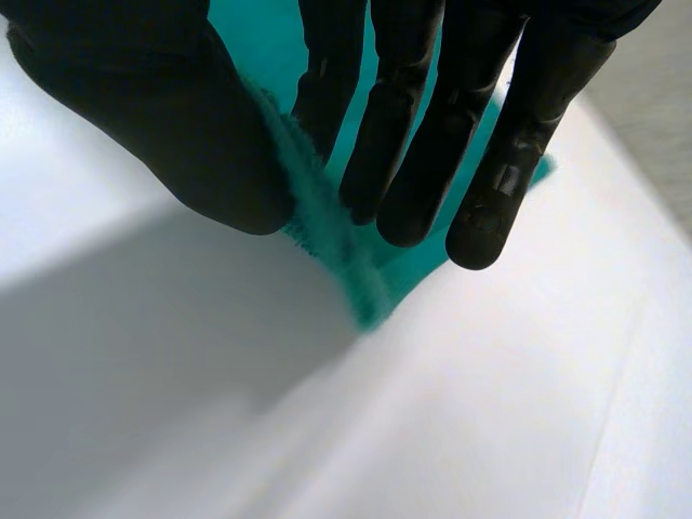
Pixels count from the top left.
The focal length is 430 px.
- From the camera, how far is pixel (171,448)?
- 0.156 meters
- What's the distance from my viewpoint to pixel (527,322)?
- 0.287 meters
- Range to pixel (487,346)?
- 0.255 meters
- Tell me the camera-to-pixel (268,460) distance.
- 0.170 meters
